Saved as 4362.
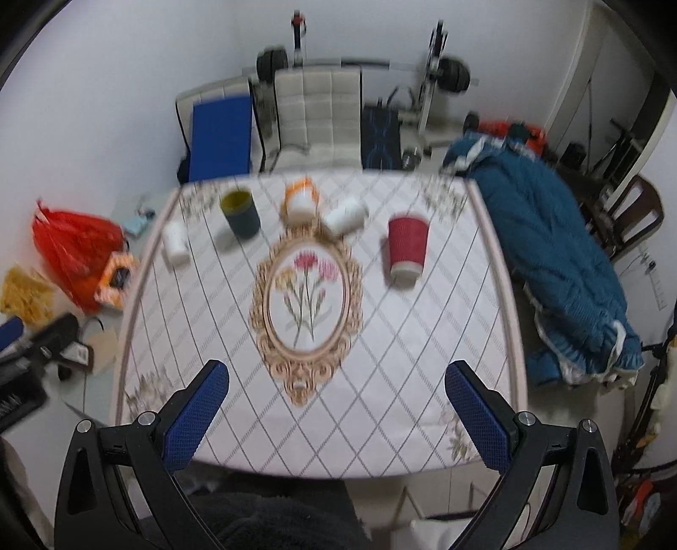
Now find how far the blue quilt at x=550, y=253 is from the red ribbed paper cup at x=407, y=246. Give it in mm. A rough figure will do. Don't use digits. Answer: Nine hundred eighty-three millimetres
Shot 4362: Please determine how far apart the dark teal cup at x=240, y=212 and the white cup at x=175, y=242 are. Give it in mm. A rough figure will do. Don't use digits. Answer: One hundred seventy-eight millimetres
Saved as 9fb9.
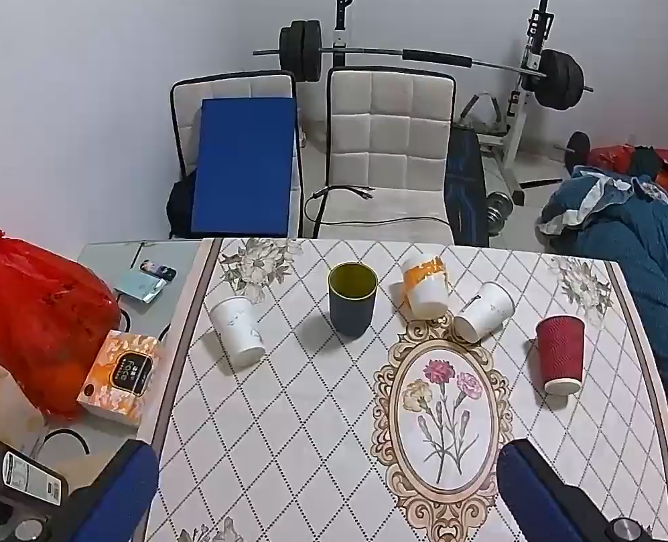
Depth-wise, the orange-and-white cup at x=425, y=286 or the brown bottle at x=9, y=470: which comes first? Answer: The brown bottle
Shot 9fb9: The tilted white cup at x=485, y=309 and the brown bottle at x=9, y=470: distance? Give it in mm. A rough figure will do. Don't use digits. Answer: Seven hundred nine millimetres
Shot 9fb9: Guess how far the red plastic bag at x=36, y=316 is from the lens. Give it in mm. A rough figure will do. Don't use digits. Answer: Four hundred eighty-nine millimetres
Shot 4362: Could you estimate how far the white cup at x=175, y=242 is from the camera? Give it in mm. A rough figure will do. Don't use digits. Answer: Four hundred ninety-four millimetres
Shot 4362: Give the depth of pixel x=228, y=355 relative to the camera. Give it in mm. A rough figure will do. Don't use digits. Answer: Four hundred forty-seven millimetres
